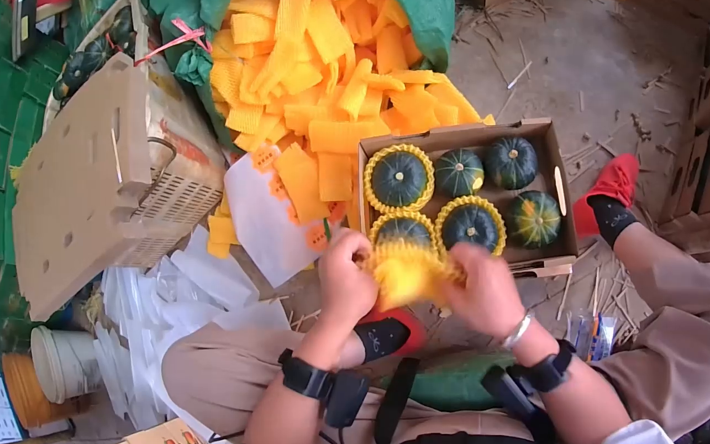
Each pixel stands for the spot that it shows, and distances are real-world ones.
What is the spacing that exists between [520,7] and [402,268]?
790 millimetres

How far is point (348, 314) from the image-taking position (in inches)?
13.77

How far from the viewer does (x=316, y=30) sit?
53.7 cm

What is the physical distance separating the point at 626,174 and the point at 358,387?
1.995 ft

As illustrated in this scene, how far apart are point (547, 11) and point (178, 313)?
1252mm

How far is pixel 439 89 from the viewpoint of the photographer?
599 millimetres

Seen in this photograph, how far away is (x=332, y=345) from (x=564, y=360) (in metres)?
0.24

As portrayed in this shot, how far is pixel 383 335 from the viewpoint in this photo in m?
0.57

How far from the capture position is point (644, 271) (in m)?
0.36

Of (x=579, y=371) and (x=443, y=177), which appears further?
(x=443, y=177)

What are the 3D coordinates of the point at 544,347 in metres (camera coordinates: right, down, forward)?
(0.183, 0.130, 0.284)

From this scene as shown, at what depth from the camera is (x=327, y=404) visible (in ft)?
1.10

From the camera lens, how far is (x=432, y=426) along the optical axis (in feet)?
1.13

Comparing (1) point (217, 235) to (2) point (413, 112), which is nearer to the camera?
(2) point (413, 112)

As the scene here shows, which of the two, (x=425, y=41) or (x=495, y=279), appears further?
(x=425, y=41)

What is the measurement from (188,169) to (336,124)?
0.33m

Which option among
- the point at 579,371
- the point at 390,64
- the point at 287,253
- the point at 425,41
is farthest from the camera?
the point at 287,253

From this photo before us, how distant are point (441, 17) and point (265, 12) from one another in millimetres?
328

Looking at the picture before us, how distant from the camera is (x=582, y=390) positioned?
0.823ft

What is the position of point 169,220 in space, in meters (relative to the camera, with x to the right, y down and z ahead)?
(-0.448, 0.001, 0.727)

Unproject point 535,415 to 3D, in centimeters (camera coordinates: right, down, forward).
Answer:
(18.9, 22.4, 29.6)

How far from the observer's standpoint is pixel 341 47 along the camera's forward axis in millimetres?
568

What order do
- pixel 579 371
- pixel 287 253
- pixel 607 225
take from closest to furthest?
pixel 579 371 < pixel 607 225 < pixel 287 253
